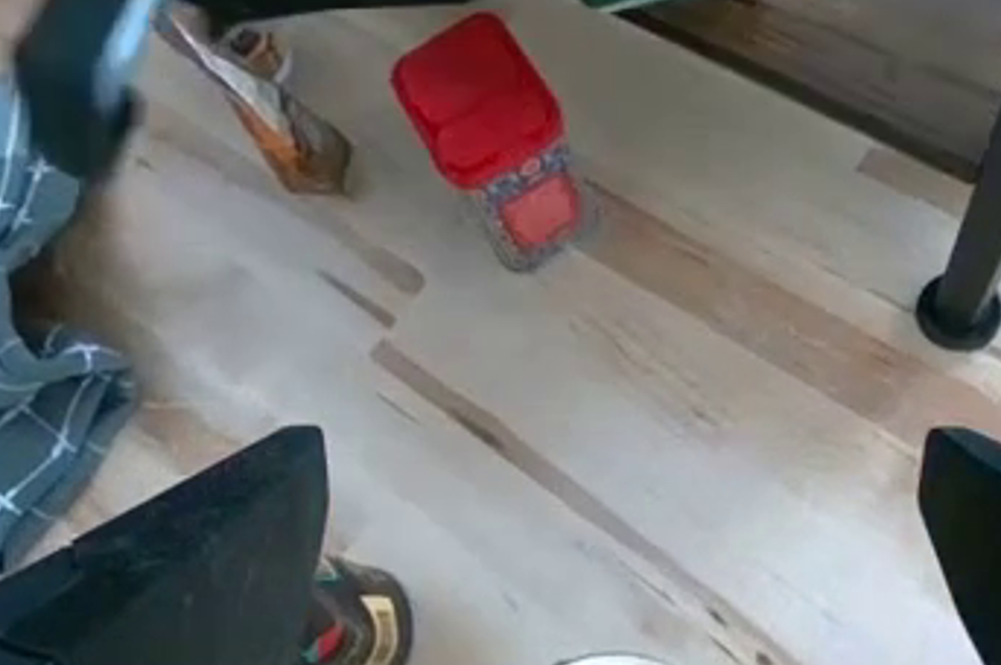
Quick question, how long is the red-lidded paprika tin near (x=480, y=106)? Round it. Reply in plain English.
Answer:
I'd say 9 cm.
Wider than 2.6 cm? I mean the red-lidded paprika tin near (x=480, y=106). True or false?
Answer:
true
